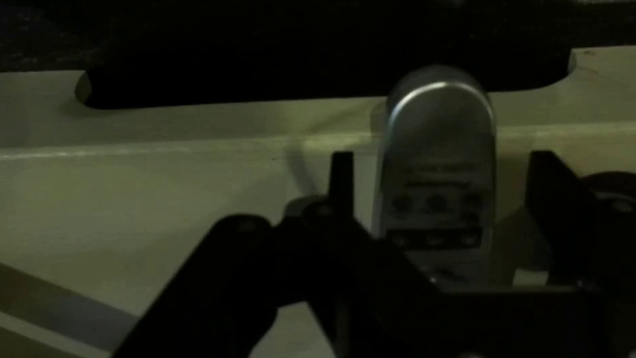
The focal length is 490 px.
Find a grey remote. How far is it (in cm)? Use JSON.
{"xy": [435, 182], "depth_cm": 17.5}
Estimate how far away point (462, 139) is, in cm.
16.9
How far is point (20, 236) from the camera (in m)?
0.21
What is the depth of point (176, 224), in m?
0.21
